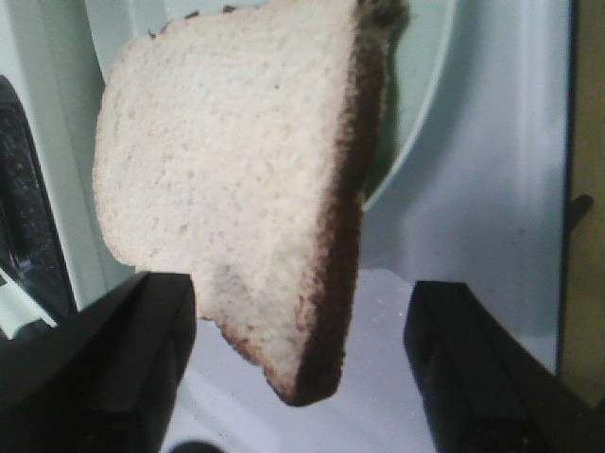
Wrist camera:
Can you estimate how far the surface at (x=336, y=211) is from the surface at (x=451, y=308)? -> The distance of the surface at (x=451, y=308) from the surface at (x=336, y=211) is about 3.5 centimeters.
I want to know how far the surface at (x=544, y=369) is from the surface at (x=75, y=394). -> In the real scene, the surface at (x=544, y=369) and the surface at (x=75, y=394) are separated by 7.7 centimeters, point to point.
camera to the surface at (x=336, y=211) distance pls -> The distance between the lens and the surface at (x=336, y=211) is 11.6 centimeters.
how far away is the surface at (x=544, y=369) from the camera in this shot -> The surface at (x=544, y=369) lies at roughly 8.0 centimeters from the camera.
